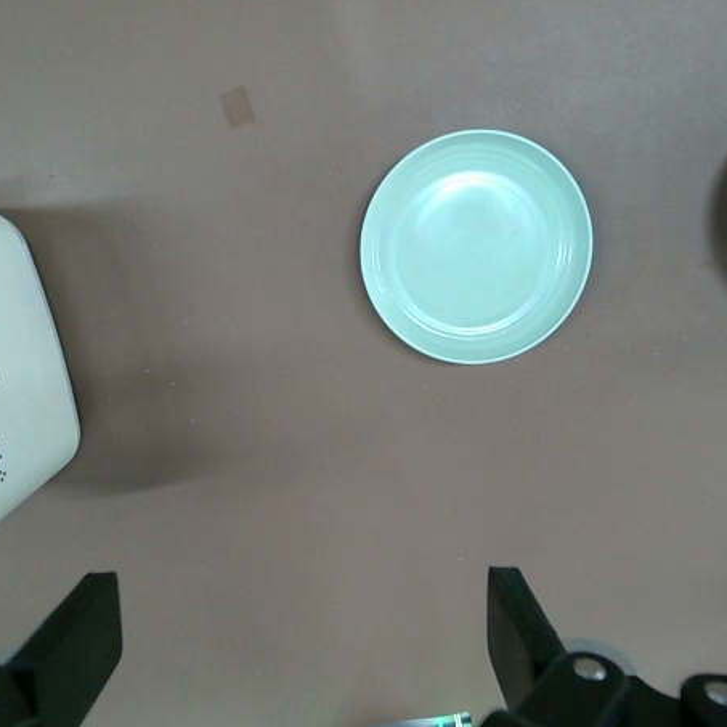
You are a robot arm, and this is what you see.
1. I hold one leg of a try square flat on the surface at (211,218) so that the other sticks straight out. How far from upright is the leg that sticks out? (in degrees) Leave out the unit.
0
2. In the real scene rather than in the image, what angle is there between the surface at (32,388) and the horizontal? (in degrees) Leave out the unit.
90
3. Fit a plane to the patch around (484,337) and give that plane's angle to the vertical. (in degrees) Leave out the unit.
77
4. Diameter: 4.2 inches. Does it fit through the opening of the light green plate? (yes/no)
Yes.
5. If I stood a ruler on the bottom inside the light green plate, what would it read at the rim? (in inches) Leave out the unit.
0.5
